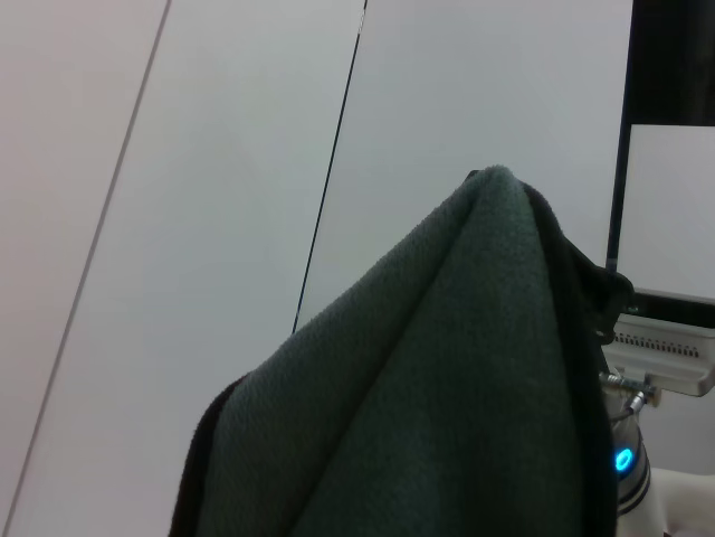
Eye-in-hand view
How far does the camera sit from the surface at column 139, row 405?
Roughly 0.648 m
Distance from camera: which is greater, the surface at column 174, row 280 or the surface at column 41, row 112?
The surface at column 174, row 280
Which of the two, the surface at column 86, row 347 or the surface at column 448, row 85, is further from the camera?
The surface at column 448, row 85
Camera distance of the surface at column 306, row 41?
Roughly 0.869 m
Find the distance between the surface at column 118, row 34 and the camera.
Roughly 0.565 m
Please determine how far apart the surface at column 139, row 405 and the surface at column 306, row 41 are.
Roughly 0.495 m
